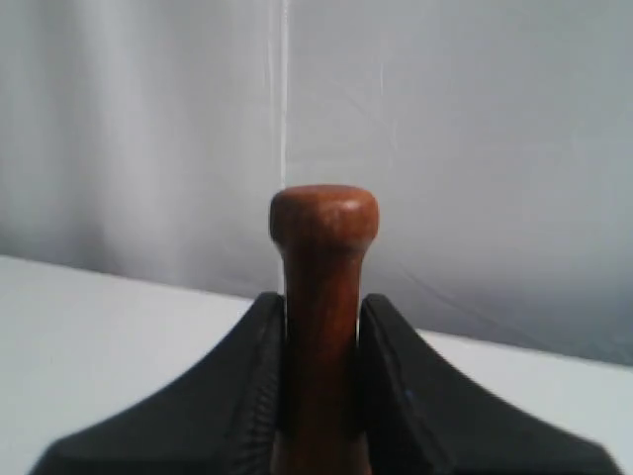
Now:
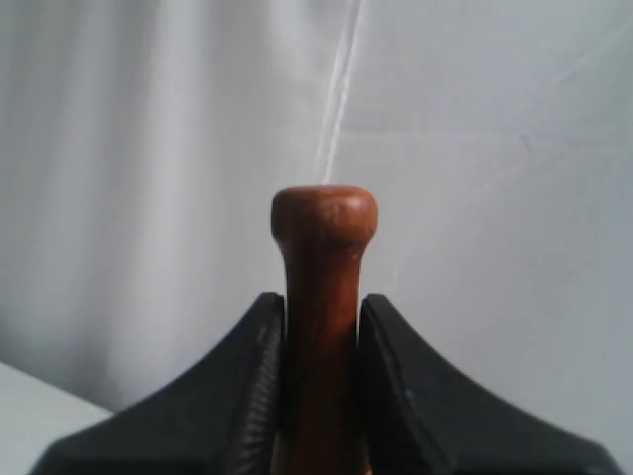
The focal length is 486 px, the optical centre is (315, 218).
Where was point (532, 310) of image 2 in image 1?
[542, 78]
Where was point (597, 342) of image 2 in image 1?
[617, 98]
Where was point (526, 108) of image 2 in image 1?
out of view
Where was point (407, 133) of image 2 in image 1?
out of view
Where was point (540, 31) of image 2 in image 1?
out of view
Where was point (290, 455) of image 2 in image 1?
on the gripper
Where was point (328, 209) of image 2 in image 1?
moved
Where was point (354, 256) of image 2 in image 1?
moved
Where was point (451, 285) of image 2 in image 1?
[449, 72]
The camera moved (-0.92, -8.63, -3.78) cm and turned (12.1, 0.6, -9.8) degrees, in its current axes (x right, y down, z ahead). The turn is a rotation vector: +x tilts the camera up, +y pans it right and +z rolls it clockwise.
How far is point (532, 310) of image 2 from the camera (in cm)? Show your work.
In image 1: (542, 78)
Lens distortion: small
Without the rotation = (542, 78) rotated by (-12.1, -0.6, 9.8) degrees = (541, 223)
Parallax in y = 223 − 310 = -87 px
Pixels from centre = 223 − 218 = 5 px
Depth = (focal length × move down − pixels from centre × move ahead) ÷ parallax = (486 × (-8.63) − 5 × (-3.78)) ÷ (-87) = (-4194.18 − (-18.9)) ÷ (-87) = -4175.28 ÷ (-87) = 48.0 cm
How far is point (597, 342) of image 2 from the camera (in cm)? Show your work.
In image 1: (617, 98)
Lens distortion: small
Without the rotation = (617, 98) rotated by (-12.1, -0.6, 9.8) degrees = (612, 254)
Parallax in y = 254 − 342 = -88 px
Pixels from centre = 254 − 218 = 36 px
Depth = (focal length × move down − pixels from centre × move ahead) ÷ parallax = (486 × (-8.63) − 36 × (-3.78)) ÷ (-88) = (-4194.18 − (-136.08)) ÷ (-88) = -4058.1 ÷ (-88) = 46.1 cm
